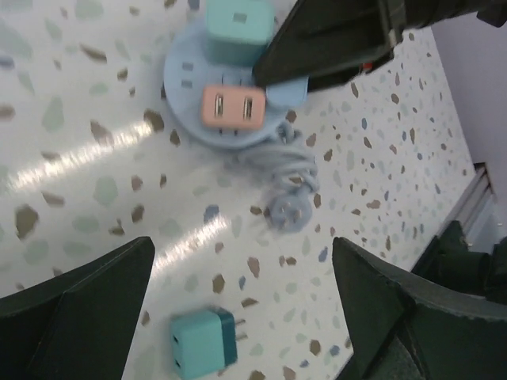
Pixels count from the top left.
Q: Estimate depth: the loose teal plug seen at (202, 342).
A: 22.4 cm
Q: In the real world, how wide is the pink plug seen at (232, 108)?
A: 2.6 cm
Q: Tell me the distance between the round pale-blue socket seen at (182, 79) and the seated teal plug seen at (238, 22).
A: 6.1 cm
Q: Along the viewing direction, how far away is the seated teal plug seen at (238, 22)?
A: 18.4 cm
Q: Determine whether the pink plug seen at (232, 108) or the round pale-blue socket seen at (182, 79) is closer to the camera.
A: the pink plug
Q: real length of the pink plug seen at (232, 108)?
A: 3.9 cm
